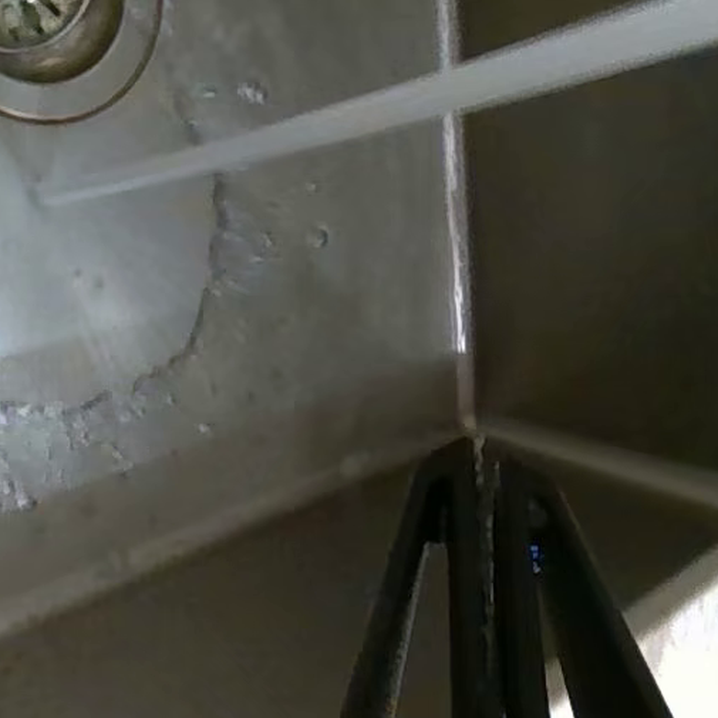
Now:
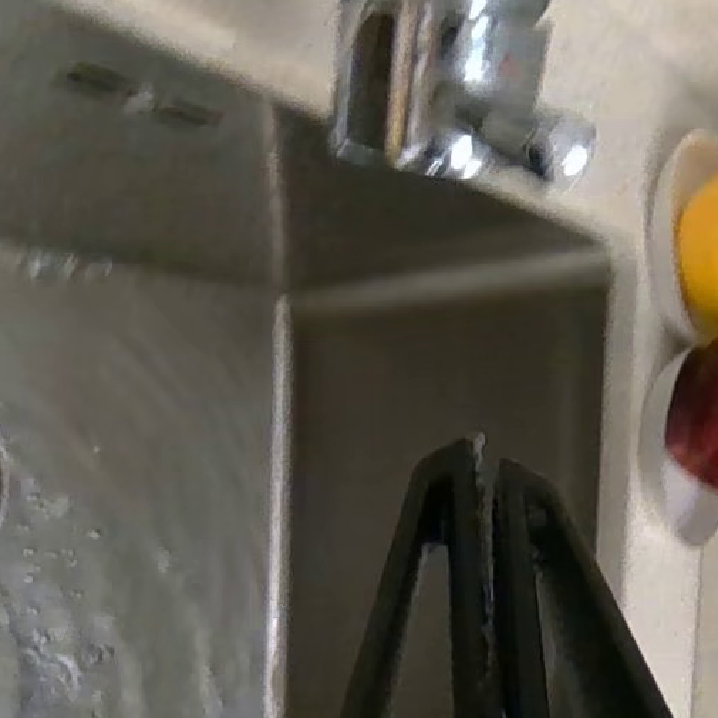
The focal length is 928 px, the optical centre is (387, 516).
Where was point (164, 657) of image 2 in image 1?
[342, 167]
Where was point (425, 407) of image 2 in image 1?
out of view
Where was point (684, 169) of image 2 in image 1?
out of view
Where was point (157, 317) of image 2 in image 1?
out of view
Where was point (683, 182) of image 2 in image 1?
out of view
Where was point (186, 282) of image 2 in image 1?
out of view
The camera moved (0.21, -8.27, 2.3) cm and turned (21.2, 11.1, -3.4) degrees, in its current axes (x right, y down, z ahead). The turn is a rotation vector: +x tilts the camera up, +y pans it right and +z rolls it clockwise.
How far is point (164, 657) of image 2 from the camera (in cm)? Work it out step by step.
Same point in image 1: (342, 167)
Lens distortion: small
With the camera's turn undone = (342, 167) rotated by (-21.2, -11.1, 3.4) degrees = (175, 515)
Parallax in y = 515 - 657 = -142 px
Pixels from centre = 515 - 516 = -1 px
Depth = (focal length * move down - pixels from centre * move ahead) / parallax = (928 * (-8.27) - (-1) * 2.3) / (-142) = (-7674.56 - (-2.3)) / (-142) = -7672.26 / (-142) = 54.0 cm
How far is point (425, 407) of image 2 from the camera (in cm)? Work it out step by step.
Same point in image 1: out of view, so can't triangulate
Depth by eye ~ 51.9 cm
